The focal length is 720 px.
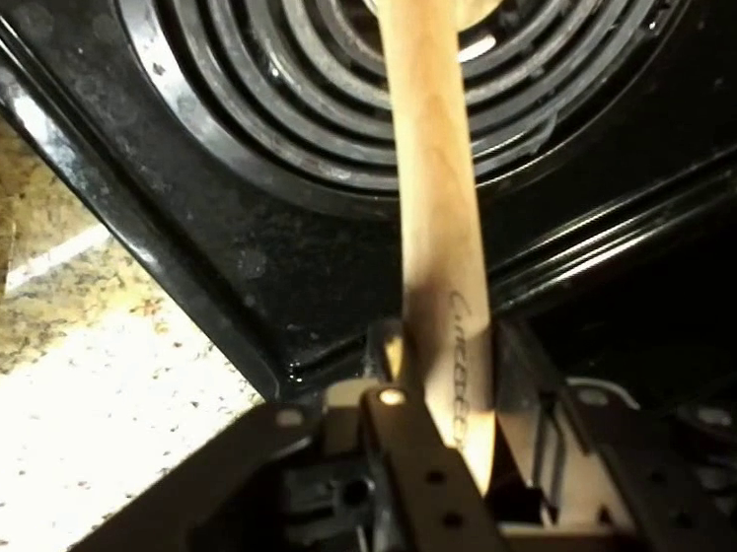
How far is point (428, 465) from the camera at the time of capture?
0.330 feet

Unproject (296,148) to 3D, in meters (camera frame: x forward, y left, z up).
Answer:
(0.283, 0.028, 0.050)

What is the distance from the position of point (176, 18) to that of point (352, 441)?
0.599 ft

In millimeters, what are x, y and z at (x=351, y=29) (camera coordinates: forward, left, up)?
(260, 6, 87)

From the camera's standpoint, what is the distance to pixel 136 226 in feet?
0.95

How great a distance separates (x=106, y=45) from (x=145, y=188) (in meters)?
0.06

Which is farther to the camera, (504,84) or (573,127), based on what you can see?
(573,127)

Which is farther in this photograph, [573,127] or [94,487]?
[94,487]

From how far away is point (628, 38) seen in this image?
0.991 feet

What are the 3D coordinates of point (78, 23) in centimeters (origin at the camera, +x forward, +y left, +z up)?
(24.5, 9.9, 8.6)

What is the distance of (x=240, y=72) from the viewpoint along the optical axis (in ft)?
0.85

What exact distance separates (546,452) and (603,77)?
0.23 metres

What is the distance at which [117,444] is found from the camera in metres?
0.46

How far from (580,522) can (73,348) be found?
1.161 feet

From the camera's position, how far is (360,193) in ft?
1.02

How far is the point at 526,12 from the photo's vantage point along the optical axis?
0.28m

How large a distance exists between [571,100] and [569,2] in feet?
0.13

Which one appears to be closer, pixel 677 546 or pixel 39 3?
pixel 677 546

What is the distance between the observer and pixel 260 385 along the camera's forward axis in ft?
1.21

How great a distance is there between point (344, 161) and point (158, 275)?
94mm

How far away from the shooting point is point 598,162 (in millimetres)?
342

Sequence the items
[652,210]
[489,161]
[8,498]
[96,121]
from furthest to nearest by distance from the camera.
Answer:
[8,498]
[652,210]
[489,161]
[96,121]

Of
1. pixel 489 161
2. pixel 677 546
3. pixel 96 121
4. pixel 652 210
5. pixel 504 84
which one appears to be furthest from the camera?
pixel 652 210
